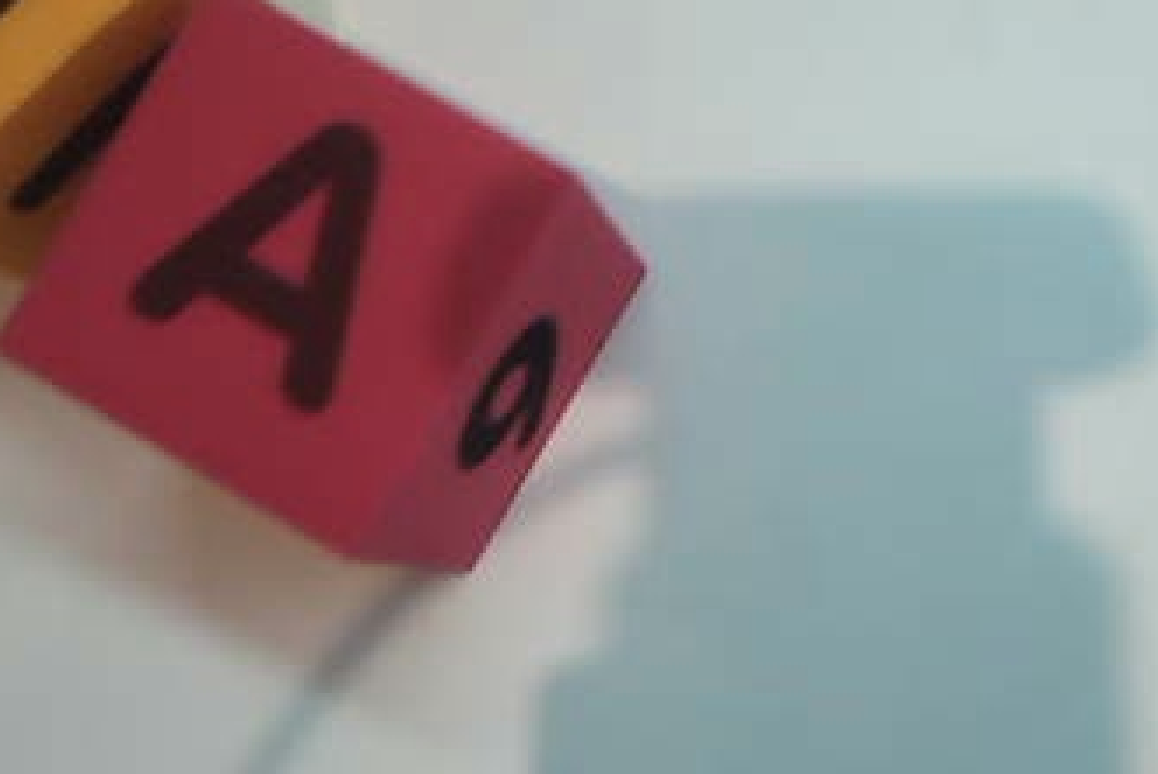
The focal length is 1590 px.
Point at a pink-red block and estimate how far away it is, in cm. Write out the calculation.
Position in the image: (327, 285)
Edge pixels: (105, 156), (554, 420)
Size in pixels = sqrt((554 - 105)^2 + (420 - 156)^2) = 521 px
Physical size ≈ 6.5 cm
Distance = focal length * physical size / size in pixels = 1590 * 6.5 / 521 = 19.8 cm
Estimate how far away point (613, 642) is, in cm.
22.4
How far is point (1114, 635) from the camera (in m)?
0.219
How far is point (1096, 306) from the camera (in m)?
0.224
